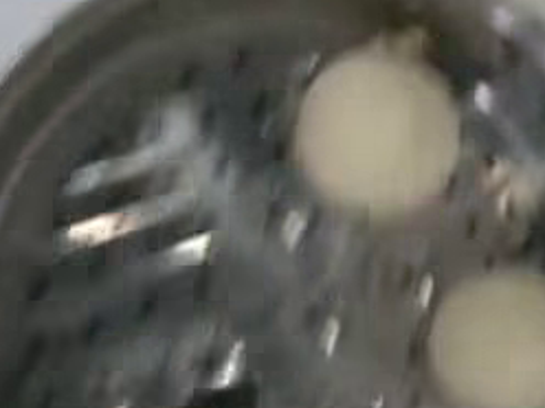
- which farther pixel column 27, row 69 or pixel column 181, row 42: pixel column 181, row 42
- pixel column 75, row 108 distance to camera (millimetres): 320
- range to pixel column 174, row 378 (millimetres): 321
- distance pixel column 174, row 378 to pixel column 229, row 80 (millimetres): 137
